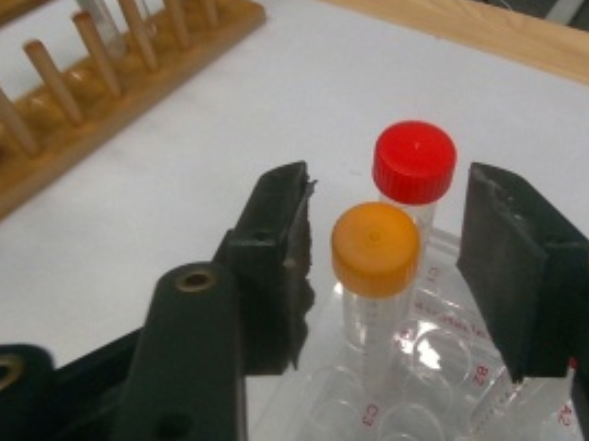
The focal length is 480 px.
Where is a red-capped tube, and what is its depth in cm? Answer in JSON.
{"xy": [414, 163], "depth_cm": 11.8}
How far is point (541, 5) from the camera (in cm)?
149.7
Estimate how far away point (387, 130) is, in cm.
12.5
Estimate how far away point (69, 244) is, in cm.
25.5
